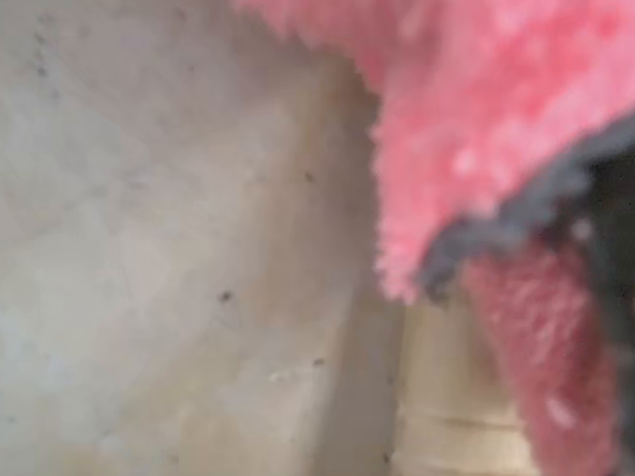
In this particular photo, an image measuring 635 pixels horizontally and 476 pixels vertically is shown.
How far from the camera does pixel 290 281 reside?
0.091 meters

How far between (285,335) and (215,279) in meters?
0.012

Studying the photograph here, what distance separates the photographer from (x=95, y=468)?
0.084m

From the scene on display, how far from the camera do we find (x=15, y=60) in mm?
85

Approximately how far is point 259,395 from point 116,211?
0.030m

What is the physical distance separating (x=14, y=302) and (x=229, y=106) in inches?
1.41

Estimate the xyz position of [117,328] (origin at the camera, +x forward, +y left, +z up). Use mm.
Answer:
(86, 25, -12)

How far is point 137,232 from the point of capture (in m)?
0.087

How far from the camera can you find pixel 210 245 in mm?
89

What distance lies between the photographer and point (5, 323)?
0.083m

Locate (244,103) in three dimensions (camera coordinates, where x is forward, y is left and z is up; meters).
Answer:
(0.091, 0.009, 0.017)

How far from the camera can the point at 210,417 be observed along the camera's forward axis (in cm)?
8.8

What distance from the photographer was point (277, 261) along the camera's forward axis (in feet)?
0.298

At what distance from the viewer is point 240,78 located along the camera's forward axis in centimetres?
9.0

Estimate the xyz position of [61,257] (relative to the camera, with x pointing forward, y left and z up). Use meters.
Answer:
(0.085, 0.031, -0.003)
